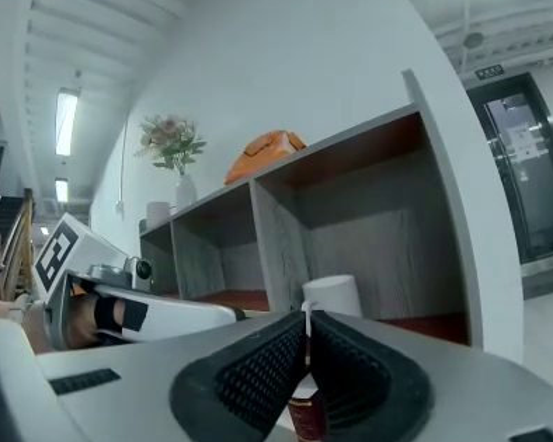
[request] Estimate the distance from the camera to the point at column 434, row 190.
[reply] ~26.5 cm
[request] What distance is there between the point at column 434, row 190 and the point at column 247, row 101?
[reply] ~52.5 cm
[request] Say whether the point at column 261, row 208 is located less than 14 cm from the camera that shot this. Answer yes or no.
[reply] No
